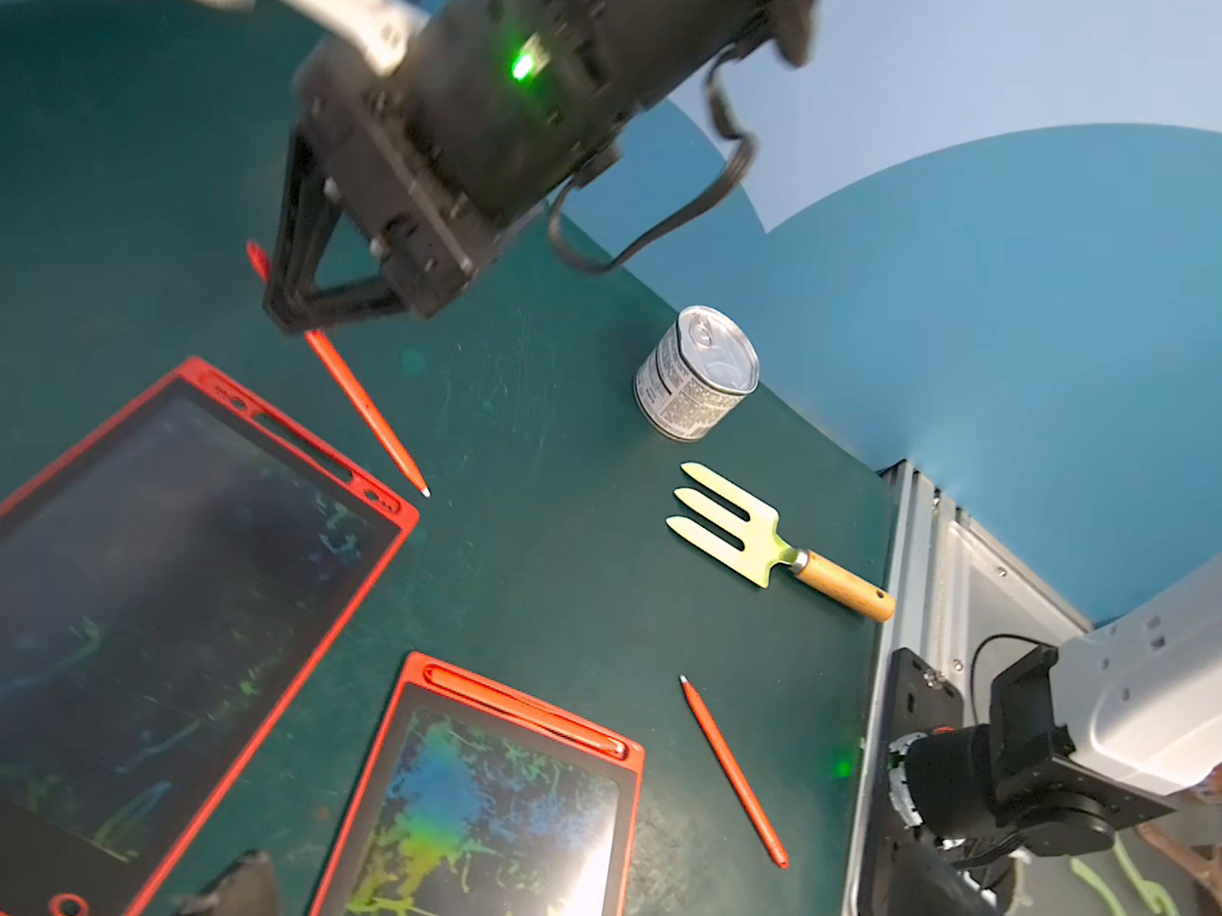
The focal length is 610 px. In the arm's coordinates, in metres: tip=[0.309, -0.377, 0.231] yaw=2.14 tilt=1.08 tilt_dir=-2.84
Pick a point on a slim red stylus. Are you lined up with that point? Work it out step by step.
Slim red stylus: pixel (364, 406)
Spot straight below the gripper: (363, 885)
Error right in the picture ≈ -0.041 m
Error up in the picture ≈ 0.223 m
Picture right, in the arm's axes = (cos(yaw), sin(yaw)) = (cos(2.14), sin(2.14)) = (-0.539, 0.842)
Picture up, in the arm's axes = (-sin(yaw), cos(yaw)) = (-0.842, -0.539)
Move = error right × picture right + error up × picture up = -0.041 × (-0.539, 0.842) + 0.223 × (-0.842, -0.539) = (-0.166, -0.155) m
Target = tip + move = (0.309, -0.377) + (-0.166, -0.155) = (0.143, -0.532) m
Length of the move = √((-0.166)² + (-0.155)²) = 0.227 m
Lined up (within 0.02 m)? 0.227 ≥ 0.02, so no
